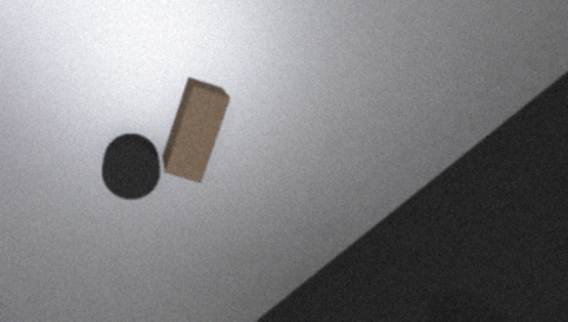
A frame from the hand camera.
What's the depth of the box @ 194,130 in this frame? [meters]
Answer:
0.408 m
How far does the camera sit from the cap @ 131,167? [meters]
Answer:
0.419 m
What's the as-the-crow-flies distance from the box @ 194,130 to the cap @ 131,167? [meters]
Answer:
0.052 m
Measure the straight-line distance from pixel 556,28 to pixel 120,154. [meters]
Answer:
0.320 m
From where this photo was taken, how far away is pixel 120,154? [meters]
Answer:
0.415 m
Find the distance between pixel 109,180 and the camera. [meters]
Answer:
0.418 m
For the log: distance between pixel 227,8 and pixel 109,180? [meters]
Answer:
0.142 m
